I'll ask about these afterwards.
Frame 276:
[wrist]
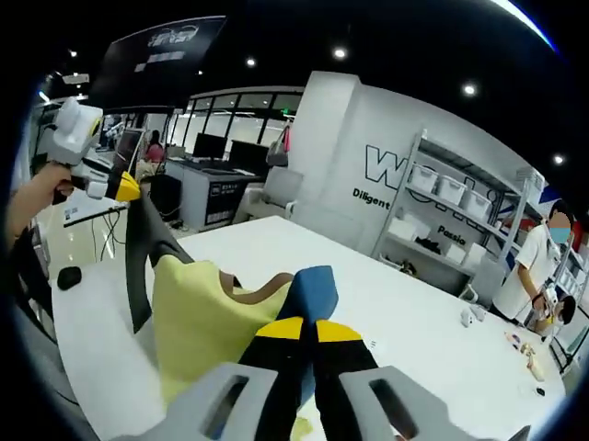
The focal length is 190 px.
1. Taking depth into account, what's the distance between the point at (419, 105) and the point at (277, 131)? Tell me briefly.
approx 2.53 m
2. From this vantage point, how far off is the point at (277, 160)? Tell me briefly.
Around 2.44 m.
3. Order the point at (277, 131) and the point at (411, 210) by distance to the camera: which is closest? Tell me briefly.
Looks like the point at (411, 210).
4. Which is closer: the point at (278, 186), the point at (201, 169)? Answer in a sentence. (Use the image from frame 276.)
It looks like the point at (201, 169) is nearer.
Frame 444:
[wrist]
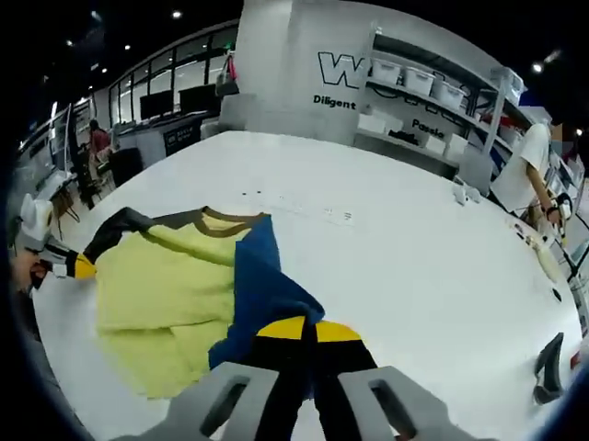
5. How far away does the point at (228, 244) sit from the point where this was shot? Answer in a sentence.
Its depth is about 0.28 m.
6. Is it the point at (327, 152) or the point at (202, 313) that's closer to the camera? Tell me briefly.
Should be the point at (202, 313).
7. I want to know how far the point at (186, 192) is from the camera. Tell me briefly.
Roughly 0.40 m.
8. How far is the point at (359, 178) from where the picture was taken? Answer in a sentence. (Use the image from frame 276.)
The point at (359, 178) sits about 2.49 m away.
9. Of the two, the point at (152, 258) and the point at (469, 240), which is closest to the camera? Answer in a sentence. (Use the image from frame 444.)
I'd say the point at (152, 258).
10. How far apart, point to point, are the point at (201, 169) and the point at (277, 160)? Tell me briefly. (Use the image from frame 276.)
0.99 m or so.
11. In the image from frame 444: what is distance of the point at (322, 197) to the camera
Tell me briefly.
0.43 m or so.
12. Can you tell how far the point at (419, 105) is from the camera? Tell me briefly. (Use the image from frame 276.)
About 1.93 m from the camera.
